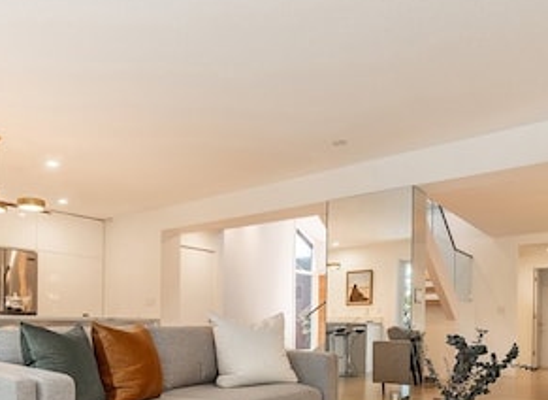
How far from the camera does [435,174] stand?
14.4 ft

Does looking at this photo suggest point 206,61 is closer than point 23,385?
No

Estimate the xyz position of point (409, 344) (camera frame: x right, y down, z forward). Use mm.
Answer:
(1224, 1331, 4429)

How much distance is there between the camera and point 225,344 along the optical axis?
3.04 metres

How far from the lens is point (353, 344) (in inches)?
264

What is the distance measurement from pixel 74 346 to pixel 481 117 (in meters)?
3.17

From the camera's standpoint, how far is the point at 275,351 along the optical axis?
308cm

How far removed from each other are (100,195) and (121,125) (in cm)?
236

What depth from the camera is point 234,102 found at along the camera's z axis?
3.54 metres

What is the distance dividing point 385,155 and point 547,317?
7235 mm

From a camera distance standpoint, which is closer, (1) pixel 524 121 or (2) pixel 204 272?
(1) pixel 524 121

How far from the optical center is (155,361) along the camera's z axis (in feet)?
8.37

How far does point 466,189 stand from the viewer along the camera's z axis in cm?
511

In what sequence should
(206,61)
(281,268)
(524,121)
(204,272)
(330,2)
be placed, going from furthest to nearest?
(281,268) → (204,272) → (524,121) → (206,61) → (330,2)

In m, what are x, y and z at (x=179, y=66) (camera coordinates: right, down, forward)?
(-0.56, -0.73, 3.04)

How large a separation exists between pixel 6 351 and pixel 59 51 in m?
1.62

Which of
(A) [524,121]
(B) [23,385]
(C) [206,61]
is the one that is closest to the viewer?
(B) [23,385]

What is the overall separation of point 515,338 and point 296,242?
13.7 feet

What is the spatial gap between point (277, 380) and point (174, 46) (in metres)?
2.02

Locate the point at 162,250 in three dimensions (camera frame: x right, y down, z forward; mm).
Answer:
(-1506, 706, 6596)

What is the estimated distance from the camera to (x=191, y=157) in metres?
4.64

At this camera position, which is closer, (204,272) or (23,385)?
(23,385)

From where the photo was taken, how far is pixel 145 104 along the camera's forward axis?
139 inches
